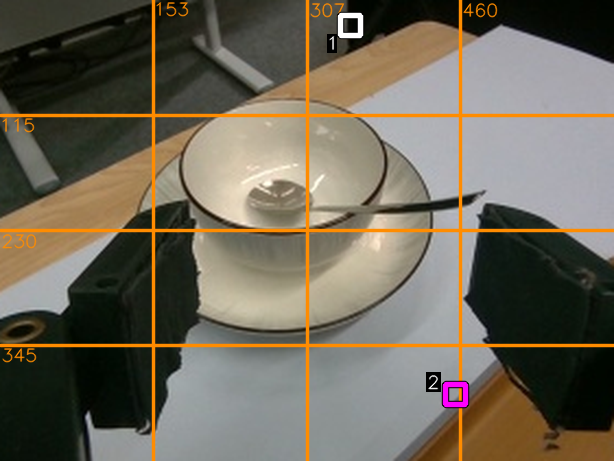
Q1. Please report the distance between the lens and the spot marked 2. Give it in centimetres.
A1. About 24.4 cm

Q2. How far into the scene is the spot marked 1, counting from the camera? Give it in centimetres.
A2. About 153.6 cm

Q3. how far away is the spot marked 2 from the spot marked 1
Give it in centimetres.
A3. About 149.6 cm

